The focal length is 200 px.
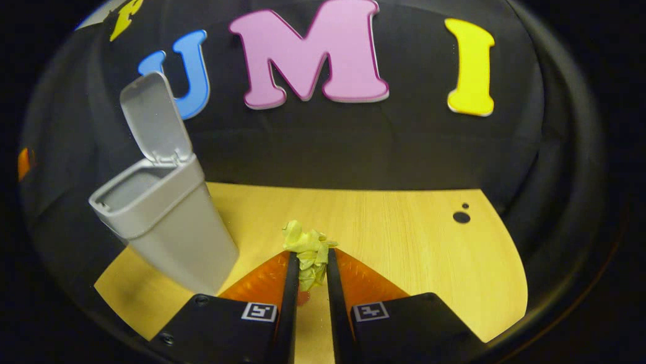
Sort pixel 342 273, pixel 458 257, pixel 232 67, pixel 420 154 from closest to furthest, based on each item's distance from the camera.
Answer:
pixel 342 273, pixel 458 257, pixel 232 67, pixel 420 154

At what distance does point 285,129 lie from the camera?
1.694 feet

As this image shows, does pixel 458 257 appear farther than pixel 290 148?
No

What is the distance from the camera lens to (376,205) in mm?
568

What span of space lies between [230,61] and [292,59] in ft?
0.570

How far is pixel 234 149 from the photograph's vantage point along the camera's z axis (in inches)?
22.80

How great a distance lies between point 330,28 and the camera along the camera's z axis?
325 mm

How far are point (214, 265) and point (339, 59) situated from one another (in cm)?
57.0

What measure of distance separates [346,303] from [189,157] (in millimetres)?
343

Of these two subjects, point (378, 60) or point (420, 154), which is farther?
point (420, 154)

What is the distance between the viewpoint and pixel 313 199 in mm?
617

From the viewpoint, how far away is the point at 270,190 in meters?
0.671

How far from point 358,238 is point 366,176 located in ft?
0.723

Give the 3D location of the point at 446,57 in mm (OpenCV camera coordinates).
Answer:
(316, -333, 326)

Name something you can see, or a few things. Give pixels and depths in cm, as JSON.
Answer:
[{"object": "grey garbage bin", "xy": [169, 230], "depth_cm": 22.9}, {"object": "crumpled paper", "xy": [307, 255], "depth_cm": 13.4}]

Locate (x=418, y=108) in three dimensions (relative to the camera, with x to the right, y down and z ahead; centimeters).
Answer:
(24.3, -20.2, 43.0)

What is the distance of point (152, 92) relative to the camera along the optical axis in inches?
8.55

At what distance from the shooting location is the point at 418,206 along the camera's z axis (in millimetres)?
545
